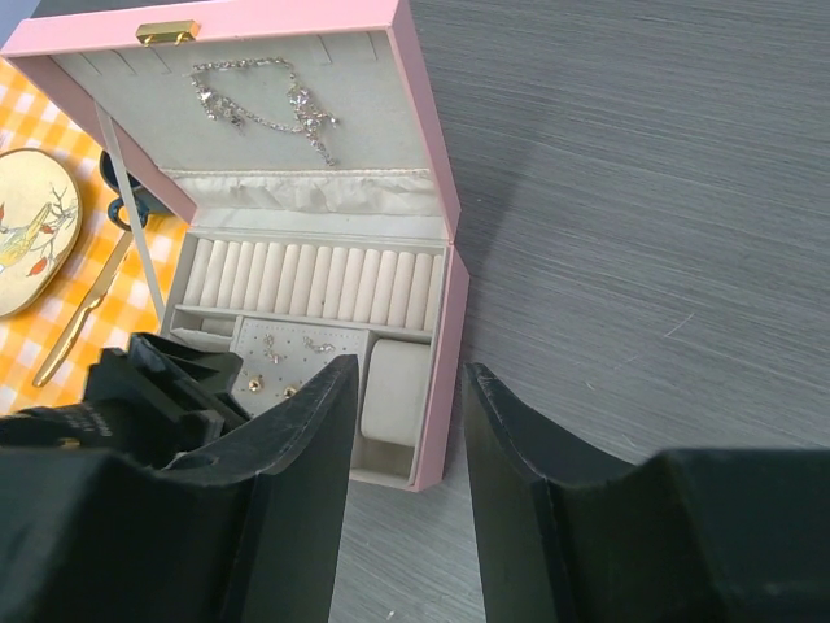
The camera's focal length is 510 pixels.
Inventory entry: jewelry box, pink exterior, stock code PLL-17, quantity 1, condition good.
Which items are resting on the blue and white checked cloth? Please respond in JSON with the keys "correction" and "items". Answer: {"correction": "The checked cloth is yellow-orange and white, not blue and white.", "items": ["plate", "knife", "dark cup"]}
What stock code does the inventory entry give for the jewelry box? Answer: PLL-17
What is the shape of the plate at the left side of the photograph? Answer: The plate is round.
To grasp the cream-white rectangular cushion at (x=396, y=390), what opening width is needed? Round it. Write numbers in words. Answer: Four centimetres
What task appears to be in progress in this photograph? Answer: Handling jewelry in a box
